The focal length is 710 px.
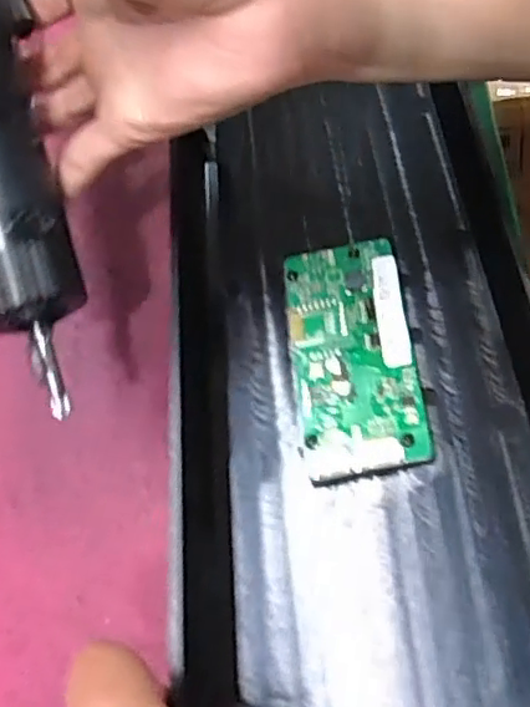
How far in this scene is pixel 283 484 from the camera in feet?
0.95

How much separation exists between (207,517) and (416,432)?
0.09 metres

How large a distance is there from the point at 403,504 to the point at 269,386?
2.83 inches

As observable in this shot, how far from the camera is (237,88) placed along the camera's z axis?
211 mm

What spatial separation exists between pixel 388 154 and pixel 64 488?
200 mm

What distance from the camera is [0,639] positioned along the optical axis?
0.30 meters

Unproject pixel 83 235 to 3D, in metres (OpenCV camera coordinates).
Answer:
(-0.091, -0.061, 0.366)

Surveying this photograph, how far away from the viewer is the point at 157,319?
328 mm

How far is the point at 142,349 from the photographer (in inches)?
12.90

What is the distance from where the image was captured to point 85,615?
293 millimetres

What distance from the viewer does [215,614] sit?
0.28 m

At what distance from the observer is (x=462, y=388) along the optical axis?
0.28m

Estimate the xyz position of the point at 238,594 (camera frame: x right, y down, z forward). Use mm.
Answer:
(-8, 81, 280)

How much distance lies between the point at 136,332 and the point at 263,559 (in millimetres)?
112

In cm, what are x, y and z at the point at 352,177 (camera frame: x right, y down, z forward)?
(4.2, -8.4, 32.8)

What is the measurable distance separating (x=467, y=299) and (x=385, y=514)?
90mm

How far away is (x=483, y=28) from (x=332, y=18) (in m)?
0.06

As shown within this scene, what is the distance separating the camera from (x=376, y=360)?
28.7cm
